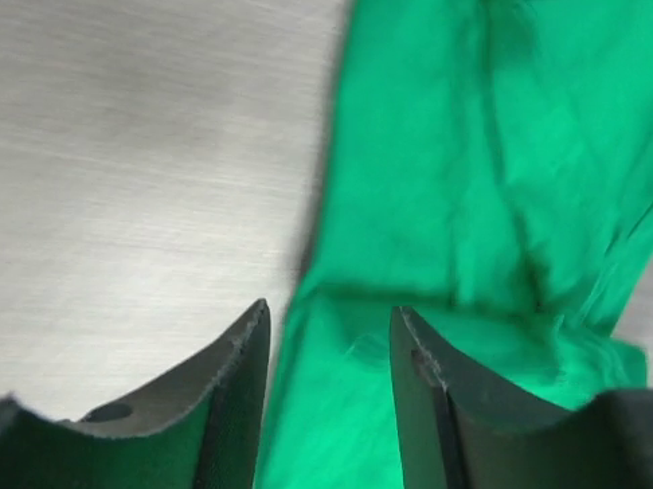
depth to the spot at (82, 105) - 19 centimetres
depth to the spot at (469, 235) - 27 centimetres
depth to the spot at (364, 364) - 27 centimetres
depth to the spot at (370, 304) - 26 centimetres
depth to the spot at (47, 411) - 22 centimetres
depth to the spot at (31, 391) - 22 centimetres
